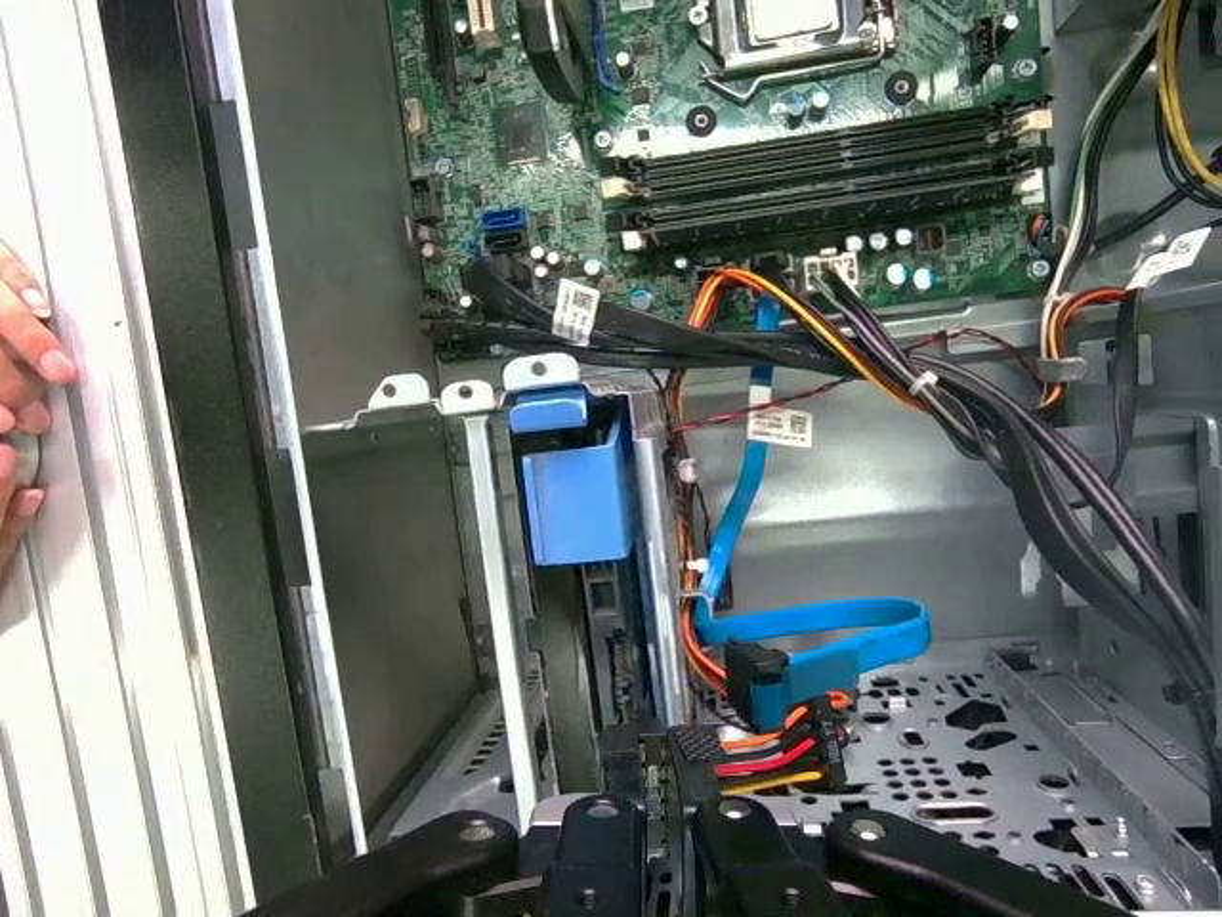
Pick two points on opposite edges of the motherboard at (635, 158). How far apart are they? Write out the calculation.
Real size ≈ 24.3 cm
Endpoints: (409, 158), (1051, 158)
Size in the image = 1051 − 409 = 642 px
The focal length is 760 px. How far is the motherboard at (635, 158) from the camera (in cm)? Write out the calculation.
Depth = focal length × real size / size in the image = 760 × 24.3 / 642 = 28.8 cm
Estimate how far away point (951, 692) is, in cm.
29.4
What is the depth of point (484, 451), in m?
0.178
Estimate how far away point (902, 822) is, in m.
0.110
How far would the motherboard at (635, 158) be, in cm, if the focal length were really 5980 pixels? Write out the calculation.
Depth = focal length × real size / size in the image = 5980 × 24.3 / 642 = 226.3 cm
